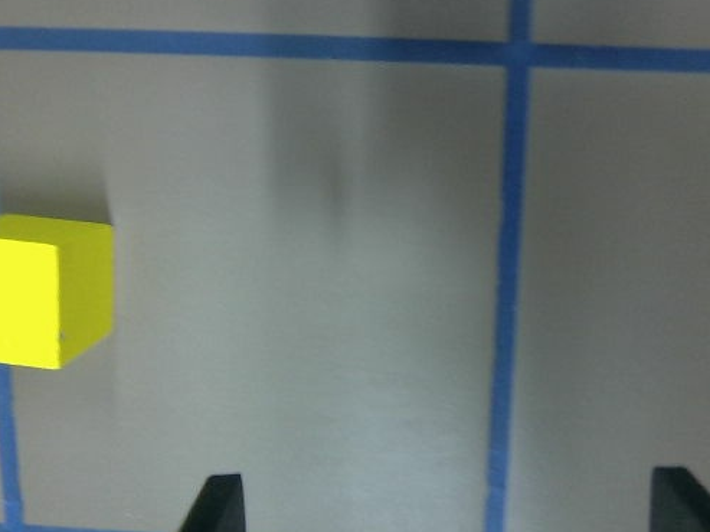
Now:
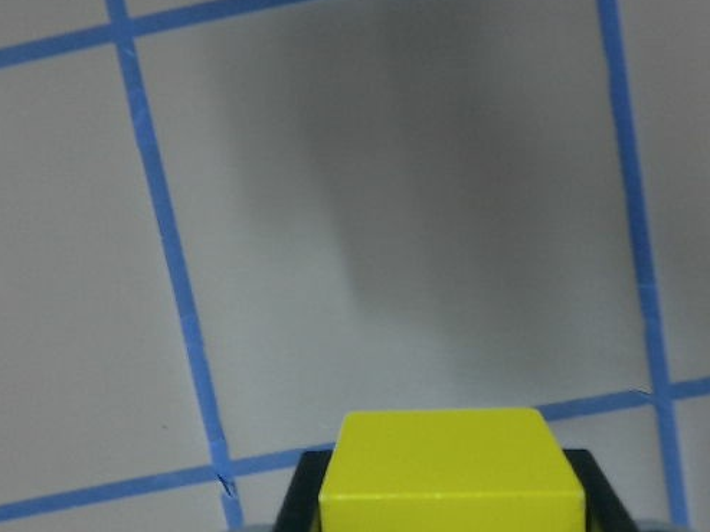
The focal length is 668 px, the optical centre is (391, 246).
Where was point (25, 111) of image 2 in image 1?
out of view
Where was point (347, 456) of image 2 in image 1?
moved
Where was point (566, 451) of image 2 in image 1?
on the gripper
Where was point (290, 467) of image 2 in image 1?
out of view
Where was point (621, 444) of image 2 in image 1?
out of view
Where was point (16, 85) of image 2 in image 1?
out of view
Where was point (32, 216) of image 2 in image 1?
out of view
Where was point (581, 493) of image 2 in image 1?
on the gripper
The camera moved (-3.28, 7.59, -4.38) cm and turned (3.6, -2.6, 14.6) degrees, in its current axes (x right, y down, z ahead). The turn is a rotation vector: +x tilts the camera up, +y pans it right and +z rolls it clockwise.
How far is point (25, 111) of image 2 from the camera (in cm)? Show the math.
Match in image 1: out of view, so can't triangulate
Depth by eye ~ 33.8 cm
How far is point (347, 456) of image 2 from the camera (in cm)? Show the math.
Match in image 1: it moved, so can't triangulate
Depth by eye ~ 14.9 cm
